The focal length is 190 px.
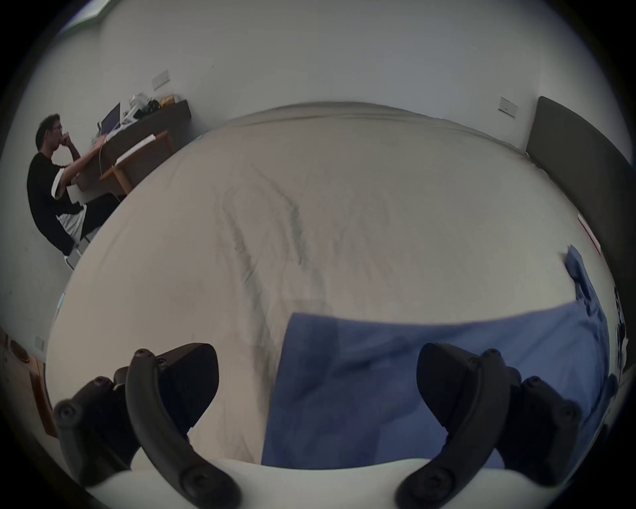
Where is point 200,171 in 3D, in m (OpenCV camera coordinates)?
(-0.284, -0.202, 0.365)

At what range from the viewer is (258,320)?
0.484ft

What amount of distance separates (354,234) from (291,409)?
0.175 metres

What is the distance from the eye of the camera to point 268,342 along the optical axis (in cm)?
13.6

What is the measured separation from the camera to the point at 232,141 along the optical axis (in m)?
0.489

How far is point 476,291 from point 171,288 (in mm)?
331

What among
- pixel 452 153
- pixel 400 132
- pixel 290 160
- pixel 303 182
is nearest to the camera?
pixel 303 182

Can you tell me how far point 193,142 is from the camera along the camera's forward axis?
628mm

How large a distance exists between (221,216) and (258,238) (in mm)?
84

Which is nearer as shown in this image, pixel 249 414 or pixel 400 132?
pixel 249 414

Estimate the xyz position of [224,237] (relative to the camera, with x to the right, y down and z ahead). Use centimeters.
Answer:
(-11.5, -2.2, 21.3)

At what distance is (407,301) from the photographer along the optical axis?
0.150m

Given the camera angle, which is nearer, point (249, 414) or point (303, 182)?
point (249, 414)

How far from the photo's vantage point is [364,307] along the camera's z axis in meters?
0.150

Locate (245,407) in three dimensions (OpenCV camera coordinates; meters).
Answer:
(-0.054, 0.113, 0.102)

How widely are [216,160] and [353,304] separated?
469mm

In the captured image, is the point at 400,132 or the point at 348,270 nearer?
the point at 348,270

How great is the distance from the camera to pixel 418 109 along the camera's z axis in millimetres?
724

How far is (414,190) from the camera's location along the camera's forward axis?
25.5 centimetres

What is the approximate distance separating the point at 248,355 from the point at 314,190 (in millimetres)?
222

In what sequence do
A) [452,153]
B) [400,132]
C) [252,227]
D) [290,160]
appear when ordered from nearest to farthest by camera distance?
1. [252,227]
2. [290,160]
3. [452,153]
4. [400,132]

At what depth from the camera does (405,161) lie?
0.323m
